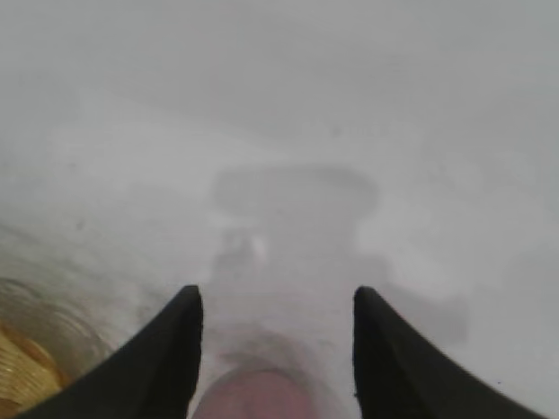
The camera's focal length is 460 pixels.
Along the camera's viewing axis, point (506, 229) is 236 mm out.
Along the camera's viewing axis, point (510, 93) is 241 mm out.
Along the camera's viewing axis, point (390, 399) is 91 mm out.
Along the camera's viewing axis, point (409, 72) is 243 mm out.
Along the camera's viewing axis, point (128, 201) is 245 mm out.
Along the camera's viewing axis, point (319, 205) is 241 mm out.
